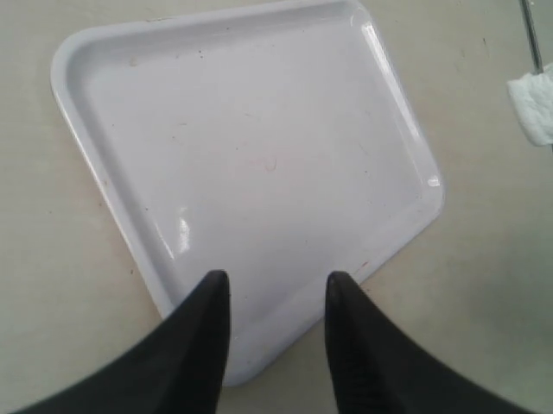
how far the skewer at pixel (x=530, y=34) from the spot at pixel (x=454, y=338)
I need it in millimeters.
445 mm.

Which is the more faraway one, the spot at pixel (x=442, y=172) or the skewer at pixel (x=530, y=34)?
The skewer at pixel (x=530, y=34).

Is the spot at pixel (x=507, y=117) nearer to the point the photo was taken from than the spot at pixel (x=92, y=325)? Yes or no?
No.

Estimate how far from the lens the spot at pixel (x=197, y=263) is. I need it in millimeters.
226 mm.

Next, the distance between the spot at pixel (x=92, y=325) and the spot at pixel (x=442, y=172). I need it in millimeters.
308 mm.

Check whether the distance from the camera to the spot at pixel (x=313, y=156) is below 400 mm. Yes or no?
Yes.

Depth estimate for the spot at pixel (x=454, y=338), please. I need it in millimeters.
340 mm.

